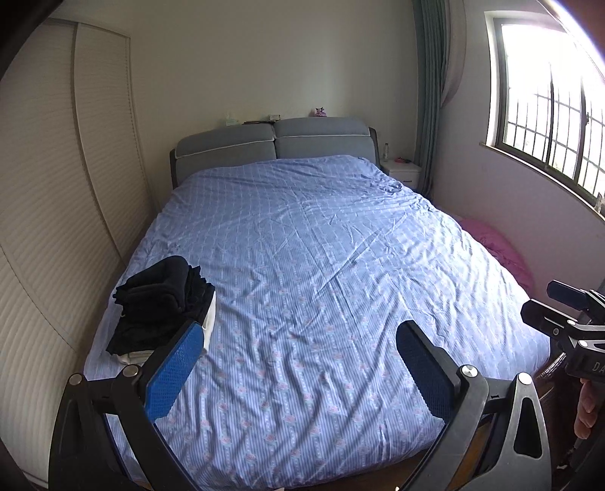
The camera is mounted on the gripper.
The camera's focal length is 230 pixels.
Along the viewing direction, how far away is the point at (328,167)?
5.4 ft
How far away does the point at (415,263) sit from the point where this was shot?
2.7 ft
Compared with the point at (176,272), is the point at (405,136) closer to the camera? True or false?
false
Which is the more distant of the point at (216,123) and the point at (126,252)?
the point at (216,123)
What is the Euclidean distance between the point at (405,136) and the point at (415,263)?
6.8 ft
